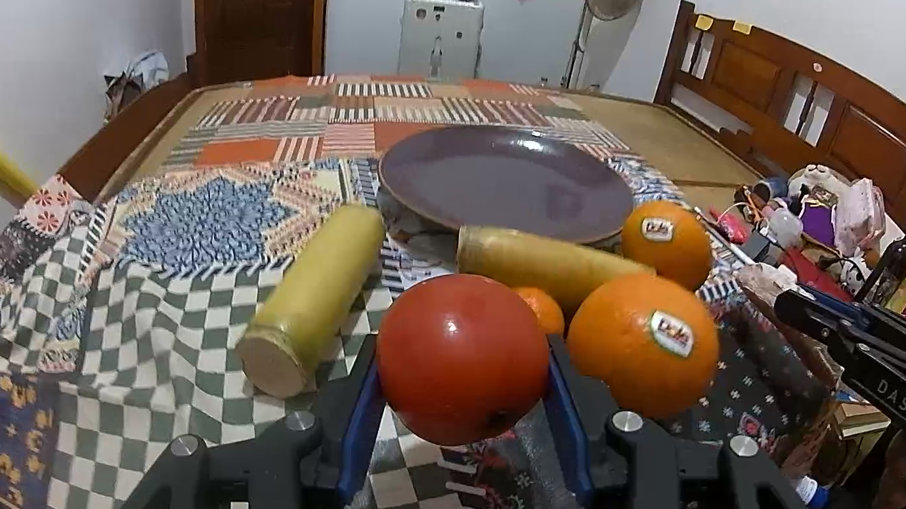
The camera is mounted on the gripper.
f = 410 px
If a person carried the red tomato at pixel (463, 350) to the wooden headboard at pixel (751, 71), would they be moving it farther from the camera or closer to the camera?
farther
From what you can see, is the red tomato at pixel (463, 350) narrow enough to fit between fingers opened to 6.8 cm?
Yes
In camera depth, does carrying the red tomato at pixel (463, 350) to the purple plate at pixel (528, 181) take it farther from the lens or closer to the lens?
farther
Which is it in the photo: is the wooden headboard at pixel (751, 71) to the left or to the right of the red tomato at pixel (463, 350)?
right
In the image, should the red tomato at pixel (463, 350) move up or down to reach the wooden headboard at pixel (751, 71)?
up
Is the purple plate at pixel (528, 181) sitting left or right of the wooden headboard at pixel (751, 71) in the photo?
left
